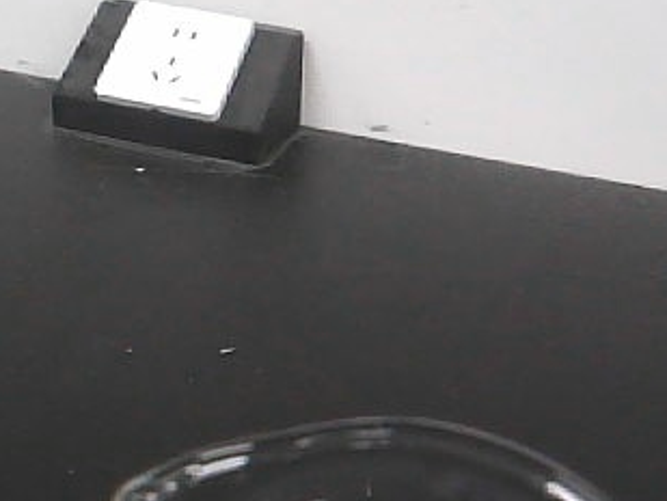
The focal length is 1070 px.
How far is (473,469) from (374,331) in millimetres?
416

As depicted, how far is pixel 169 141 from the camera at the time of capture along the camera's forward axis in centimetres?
70.2

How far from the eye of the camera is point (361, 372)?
49.2 centimetres

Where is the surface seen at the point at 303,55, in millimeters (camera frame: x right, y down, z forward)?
(-21, -135, 750)

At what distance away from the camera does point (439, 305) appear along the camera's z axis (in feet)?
1.826

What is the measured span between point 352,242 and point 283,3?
0.698ft

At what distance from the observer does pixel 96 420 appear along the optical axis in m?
0.445

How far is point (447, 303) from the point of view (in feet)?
1.835

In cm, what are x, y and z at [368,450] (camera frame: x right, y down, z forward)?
(0.4, 2.2, 11.4)

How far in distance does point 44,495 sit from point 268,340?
5.67 inches

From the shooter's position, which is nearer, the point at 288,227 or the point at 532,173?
the point at 288,227

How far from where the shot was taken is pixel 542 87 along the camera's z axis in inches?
28.14

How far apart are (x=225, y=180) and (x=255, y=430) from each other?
260 millimetres

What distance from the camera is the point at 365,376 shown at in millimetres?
489

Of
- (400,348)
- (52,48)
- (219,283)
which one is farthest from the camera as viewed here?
(52,48)

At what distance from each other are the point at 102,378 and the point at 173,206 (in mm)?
181

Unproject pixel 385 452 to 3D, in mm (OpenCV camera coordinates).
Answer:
(6, 22, 114)

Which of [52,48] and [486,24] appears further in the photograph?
[52,48]

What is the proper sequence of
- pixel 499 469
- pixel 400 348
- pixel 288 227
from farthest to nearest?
1. pixel 288 227
2. pixel 400 348
3. pixel 499 469

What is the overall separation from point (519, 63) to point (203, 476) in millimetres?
633

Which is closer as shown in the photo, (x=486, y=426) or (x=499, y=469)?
(x=499, y=469)

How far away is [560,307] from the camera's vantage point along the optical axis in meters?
0.565

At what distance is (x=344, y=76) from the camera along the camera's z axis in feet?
2.462
